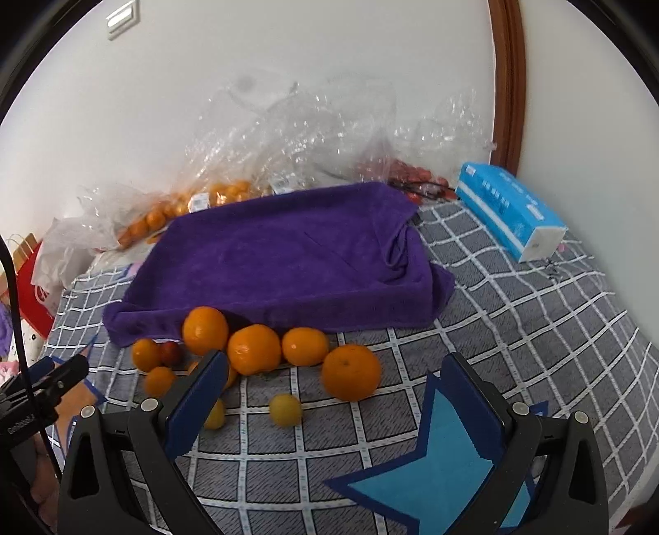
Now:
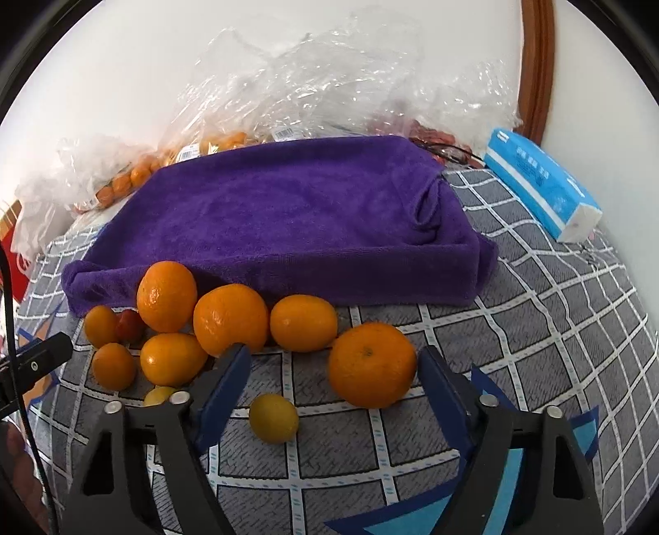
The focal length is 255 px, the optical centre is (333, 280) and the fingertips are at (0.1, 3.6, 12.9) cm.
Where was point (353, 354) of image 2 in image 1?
[335, 366]
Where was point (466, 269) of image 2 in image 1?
[421, 301]
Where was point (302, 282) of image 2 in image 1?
[303, 318]
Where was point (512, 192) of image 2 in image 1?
[479, 222]
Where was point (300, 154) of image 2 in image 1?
[296, 204]
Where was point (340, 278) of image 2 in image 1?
[329, 314]
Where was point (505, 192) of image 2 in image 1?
[472, 223]
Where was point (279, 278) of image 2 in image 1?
[286, 316]
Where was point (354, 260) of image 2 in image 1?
[338, 301]
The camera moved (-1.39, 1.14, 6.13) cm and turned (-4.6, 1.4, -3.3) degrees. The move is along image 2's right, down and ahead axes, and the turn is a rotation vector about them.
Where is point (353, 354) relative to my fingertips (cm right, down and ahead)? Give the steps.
Match in image 1: (335, 366)
Lens distortion: small
Corrected for the turn = (335, 366) rotated by (4.6, -1.4, 3.3) degrees = (325, 344)
Shift in x = 325 - 353 = -28 px
Pixels from centre = 325 - 333 = -8 px
Depth = (focal length · move right - pixels from centre · move ahead) / shift = (255 · (-1.39) - (-8) · 6.13) / (-28) = (-354.45 - (-49.04)) / (-28) = -305.41 / (-28) = 10.9 cm
Right of the camera = (x - centre x) · depth / focal length = (353 - 333) · 10.9 / 255 = 0.9 cm
Down from the camera = (y - centre y) · depth / focal length = (354 - 280) · 10.9 / 255 = 3.2 cm
From the fingertips = (right, down, depth) - fingertips = (0.9, 3.2, 10.9) - (0.1, 3.6, 12.9) = (0.8, -0.4, -2.0) cm
Would the fingertips close on that exact spot? yes
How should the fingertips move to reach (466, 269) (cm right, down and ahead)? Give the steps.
Match in image 1: (421, 301)
Lens distortion: too large to triangulate
Depth by eye ≈ 13.7 cm
Right of the camera ≈ 7.8 cm
Down from the camera ≈ -0.7 cm
From the fingertips = (right, down, depth) - fingertips = (7.8, -0.7, 13.7) - (0.1, 3.6, 12.9) = (7.7, -4.3, 0.8) cm
Would the fingertips close on that exact spot? no
